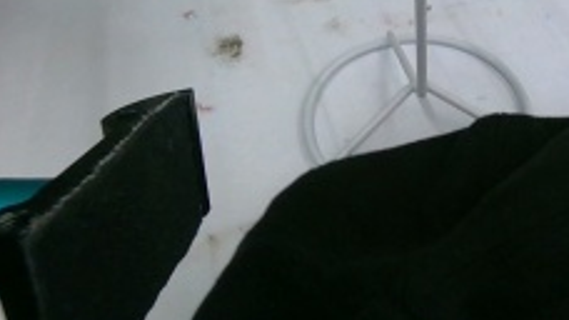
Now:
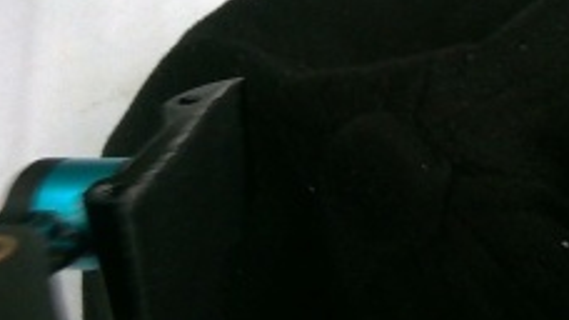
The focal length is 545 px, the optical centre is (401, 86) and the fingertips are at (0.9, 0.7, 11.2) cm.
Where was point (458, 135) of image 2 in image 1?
[425, 307]
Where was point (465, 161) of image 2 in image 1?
out of view
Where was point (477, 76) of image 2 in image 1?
[434, 271]
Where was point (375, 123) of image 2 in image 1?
[380, 305]
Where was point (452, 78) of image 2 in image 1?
[421, 273]
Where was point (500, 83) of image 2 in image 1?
[447, 273]
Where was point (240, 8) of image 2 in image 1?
[282, 211]
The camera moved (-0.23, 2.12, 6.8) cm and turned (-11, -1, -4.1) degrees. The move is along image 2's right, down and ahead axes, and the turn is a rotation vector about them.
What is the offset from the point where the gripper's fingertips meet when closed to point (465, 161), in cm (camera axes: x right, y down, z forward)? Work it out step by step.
Same point in image 1: out of view, so can't triangulate
Depth ≈ 9.9 cm
Right of the camera = (x − centre x) × depth / focal length = (465 − 401) × 9.9 / 545 = 1.2 cm
Down from the camera = (y − centre y) × depth / focal length = (161 − 86) × 9.9 / 545 = 1.4 cm
Offset = (right, down, depth) − fingertips = (1.2, 1.4, 9.9) − (0.9, 0.7, 11.2) = (0.3, 0.7, -1.3) cm
Would the fingertips close on that exact spot? yes
